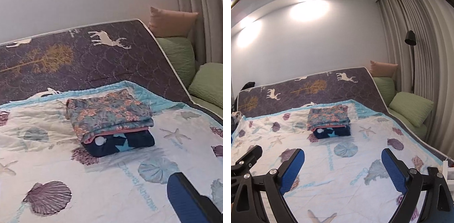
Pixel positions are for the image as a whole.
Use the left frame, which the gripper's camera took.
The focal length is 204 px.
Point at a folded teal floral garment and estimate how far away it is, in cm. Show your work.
Position in the image: (110, 114)
Opposite edges: (71, 123), (145, 103)
Size in pixels = √((145 − 71)² + (123 − 103)²) = 77 px
Real size ≈ 22.5 cm
Depth = focal length × real size / size in pixels = 204 × 22.5 / 77 = 59.6 cm
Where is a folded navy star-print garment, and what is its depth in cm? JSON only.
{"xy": [120, 142], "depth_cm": 55.5}
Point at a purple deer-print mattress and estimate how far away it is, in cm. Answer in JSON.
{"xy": [24, 67], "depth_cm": 116.3}
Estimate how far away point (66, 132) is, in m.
0.87
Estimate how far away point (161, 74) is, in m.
1.15
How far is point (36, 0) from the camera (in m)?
1.25
